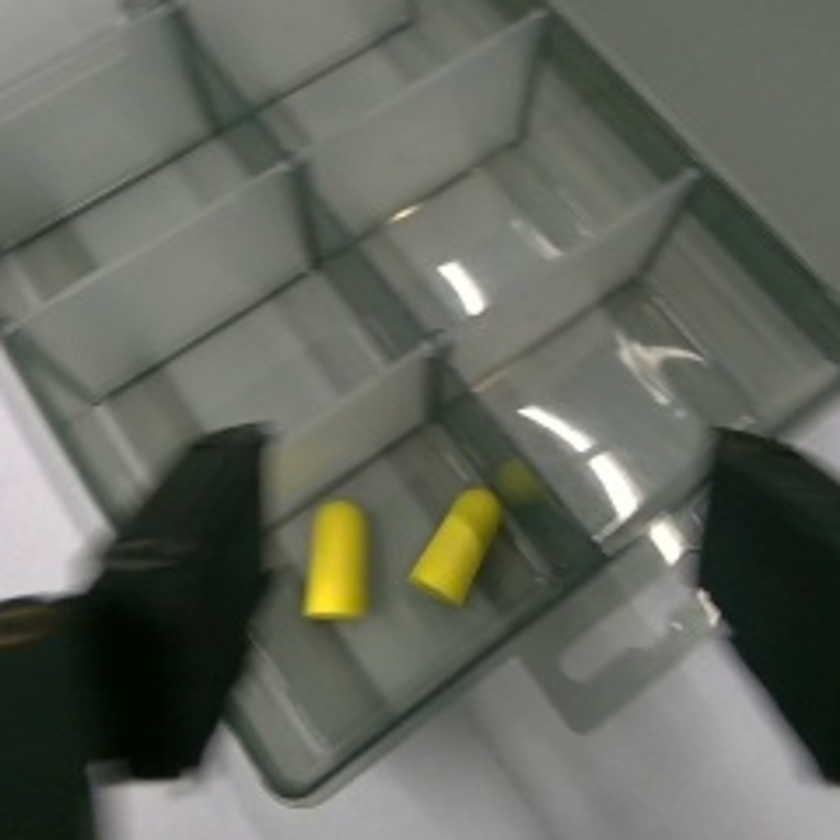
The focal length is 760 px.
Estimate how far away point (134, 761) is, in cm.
6.5
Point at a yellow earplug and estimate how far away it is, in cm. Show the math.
Location: (449, 568)
Edge pixels: (434, 592), (492, 496)
Apparent size = sqrt((492 - 434)^2 + (592 - 496)^2) = 112 px
Real size: about 2.4 cm
Depth = focal length * real size / apparent size = 760 * 2.4 / 112 = 16.3 cm
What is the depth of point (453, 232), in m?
0.190
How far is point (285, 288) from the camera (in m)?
0.186
